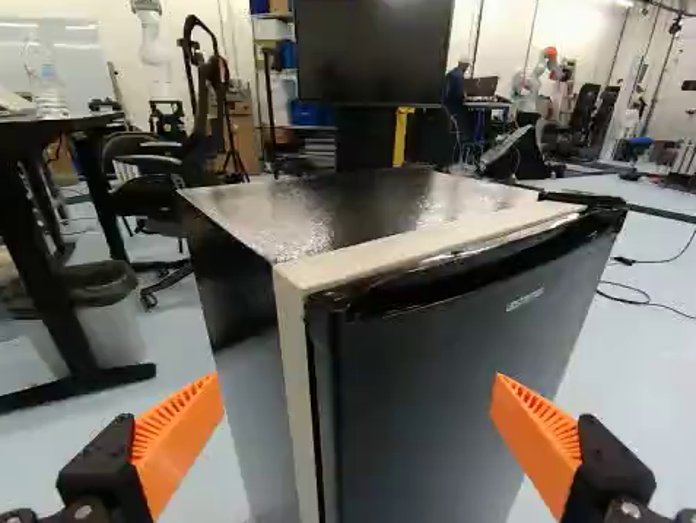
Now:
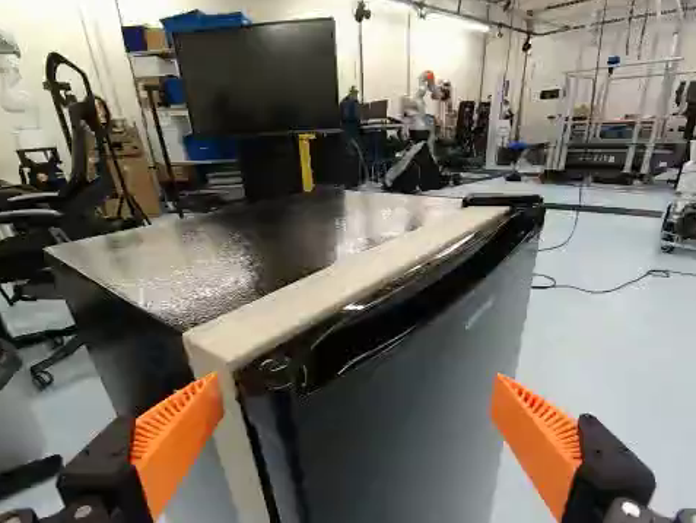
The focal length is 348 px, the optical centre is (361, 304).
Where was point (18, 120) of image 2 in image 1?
[153, 73]
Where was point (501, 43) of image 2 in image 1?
[644, 21]
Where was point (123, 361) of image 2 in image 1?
[223, 285]
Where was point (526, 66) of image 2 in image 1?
[670, 50]
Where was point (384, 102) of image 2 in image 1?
[494, 79]
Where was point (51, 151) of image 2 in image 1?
[177, 104]
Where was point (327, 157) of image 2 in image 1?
[423, 133]
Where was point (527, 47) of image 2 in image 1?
[676, 29]
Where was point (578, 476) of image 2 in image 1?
on the gripper
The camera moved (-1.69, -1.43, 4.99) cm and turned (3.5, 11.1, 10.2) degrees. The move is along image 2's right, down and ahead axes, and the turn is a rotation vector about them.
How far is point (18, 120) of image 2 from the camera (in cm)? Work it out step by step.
Same point in image 1: (153, 73)
Lens distortion: too large to triangulate
Depth by eye: about 211.6 cm
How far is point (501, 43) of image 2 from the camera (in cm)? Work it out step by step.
Same point in image 1: (644, 21)
Lens distortion: too large to triangulate
Depth by eye: about 775.8 cm
